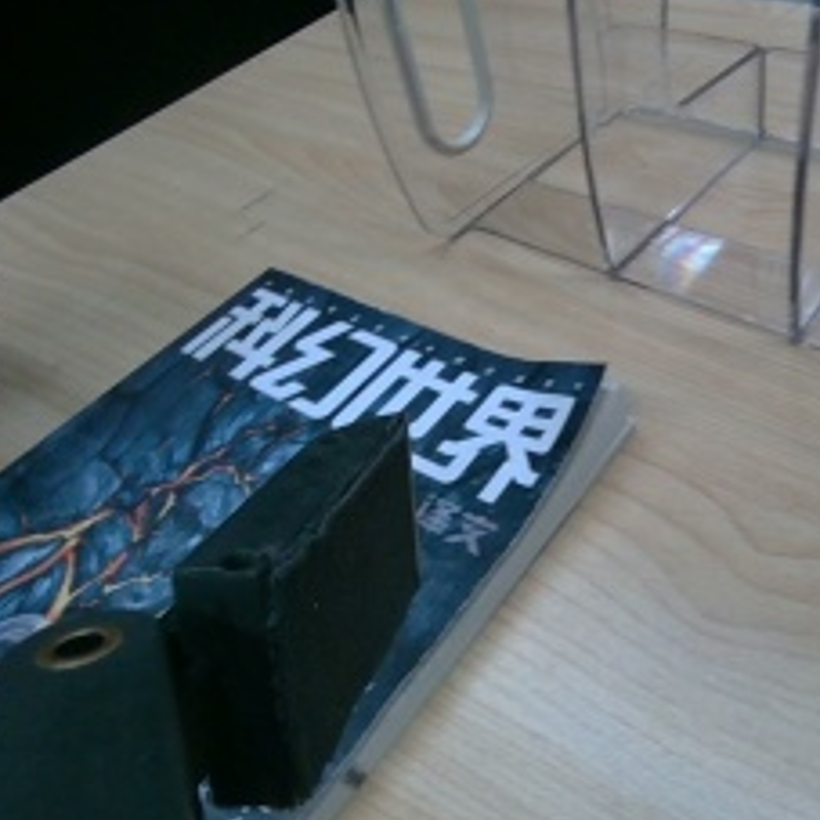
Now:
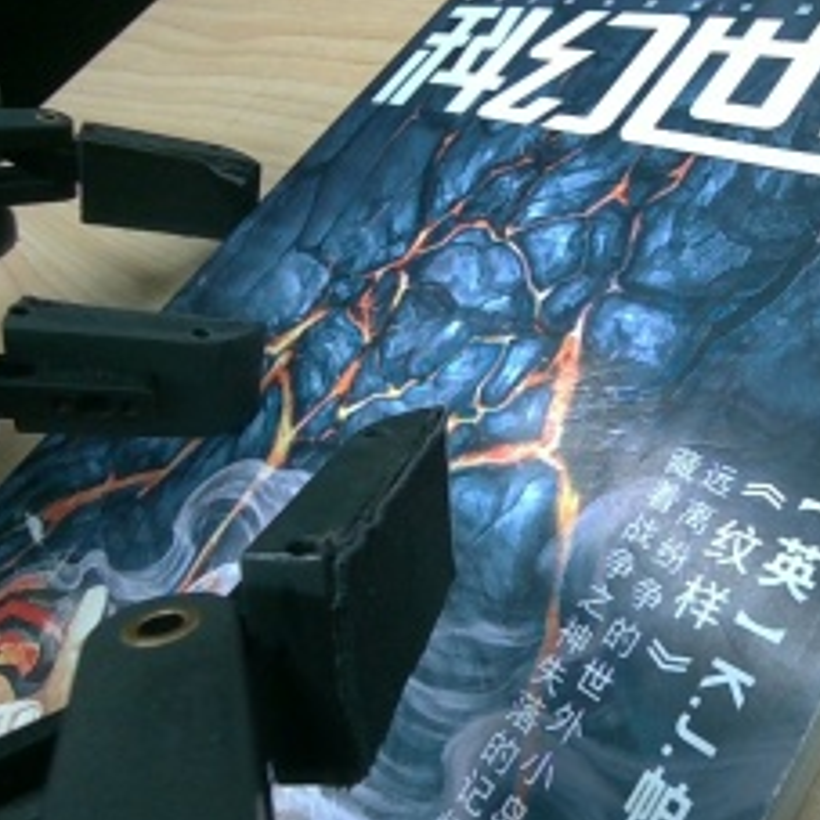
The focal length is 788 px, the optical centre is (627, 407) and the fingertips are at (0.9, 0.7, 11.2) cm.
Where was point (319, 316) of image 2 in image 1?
[106, 514]
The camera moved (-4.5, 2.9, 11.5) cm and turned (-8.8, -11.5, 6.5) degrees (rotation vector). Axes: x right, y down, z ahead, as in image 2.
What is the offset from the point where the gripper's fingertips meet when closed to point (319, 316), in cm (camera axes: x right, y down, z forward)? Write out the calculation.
In image 1: (106, 514)
Lens distortion: small
Corrected for the turn = (106, 514) rotated by (8.8, 11.5, -6.5) degrees = (321, 431)
Disparity in y = 431 - 316 = 115 px
Pixels from centre = 431 - 407 = 24 px
Depth = (focal length · move down - pixels from centre · move ahead) / disparity = (788 · 2.9 - 24 · 11.5) / 115 = (2285.2 - 276) / 115 = 2009.2 / 115 = 17.5 cm
Right of the camera = (x - centre x) · depth / focal length = (319 - 627) · 17.5 / 788 = -6.8 cm
Down from the camera = (y - centre y) · depth / focal length = (316 - 407) · 17.5 / 788 = -2.0 cm
From the fingertips = (right, down, depth) - fingertips = (-6.8, -2.0, 17.5) - (0.9, 0.7, 11.2) = (-7.7, -2.7, 6.3) cm
Would closing now pinch that exact spot? no
